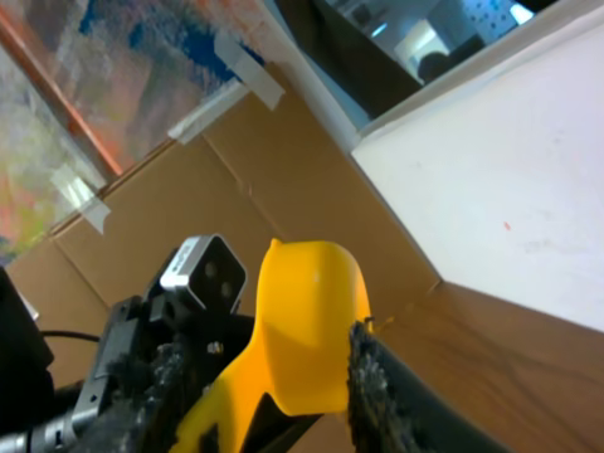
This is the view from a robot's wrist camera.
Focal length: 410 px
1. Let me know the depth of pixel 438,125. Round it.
About 22 inches.
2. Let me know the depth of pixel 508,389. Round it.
About 22 inches.
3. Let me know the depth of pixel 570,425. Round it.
About 18 inches.
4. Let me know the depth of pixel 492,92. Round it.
About 17 inches.
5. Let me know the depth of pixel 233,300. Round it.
About 10 inches.
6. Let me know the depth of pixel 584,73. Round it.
About 13 inches.
